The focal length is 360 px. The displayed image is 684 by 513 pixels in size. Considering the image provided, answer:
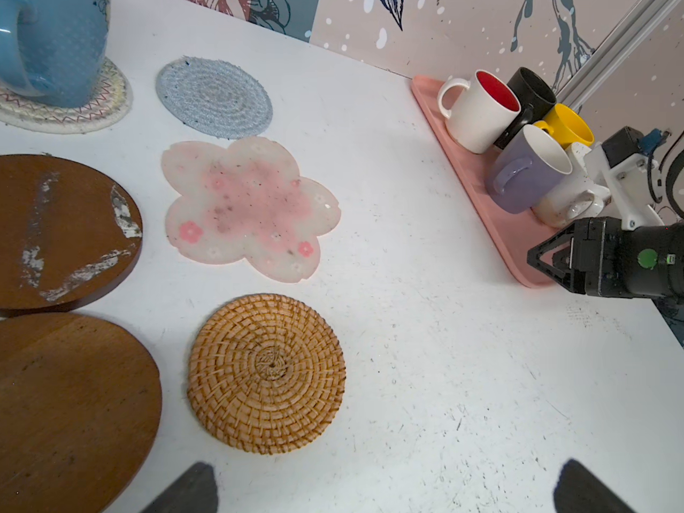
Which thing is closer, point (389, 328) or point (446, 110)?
point (389, 328)

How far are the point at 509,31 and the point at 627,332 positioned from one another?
51.1 cm

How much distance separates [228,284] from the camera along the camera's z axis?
0.284m

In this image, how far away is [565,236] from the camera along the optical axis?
331 mm

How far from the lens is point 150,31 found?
40.5 cm

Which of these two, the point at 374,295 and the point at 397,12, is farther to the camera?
the point at 397,12

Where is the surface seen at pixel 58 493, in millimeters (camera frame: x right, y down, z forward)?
(-132, 105, 183)

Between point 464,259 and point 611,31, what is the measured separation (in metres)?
0.608

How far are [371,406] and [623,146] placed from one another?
0.317m

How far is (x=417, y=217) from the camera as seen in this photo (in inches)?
16.47

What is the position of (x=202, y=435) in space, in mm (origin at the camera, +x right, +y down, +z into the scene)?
(-82, 101, 225)

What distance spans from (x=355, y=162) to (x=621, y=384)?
414 millimetres

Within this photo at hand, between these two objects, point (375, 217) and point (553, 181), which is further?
point (553, 181)

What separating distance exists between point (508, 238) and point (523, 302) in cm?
9.3

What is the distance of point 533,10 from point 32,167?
71.9 centimetres

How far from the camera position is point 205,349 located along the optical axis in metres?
0.246

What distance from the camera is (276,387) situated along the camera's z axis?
25.0cm

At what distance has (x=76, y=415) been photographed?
0.660 ft

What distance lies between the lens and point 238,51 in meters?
0.449

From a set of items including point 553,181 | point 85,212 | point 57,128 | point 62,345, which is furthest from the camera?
point 553,181

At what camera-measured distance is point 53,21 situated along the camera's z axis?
24.8 centimetres

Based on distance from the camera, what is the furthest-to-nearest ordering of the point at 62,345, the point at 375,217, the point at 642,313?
the point at 642,313, the point at 375,217, the point at 62,345

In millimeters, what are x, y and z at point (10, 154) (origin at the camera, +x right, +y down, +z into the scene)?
(-212, -61, 265)
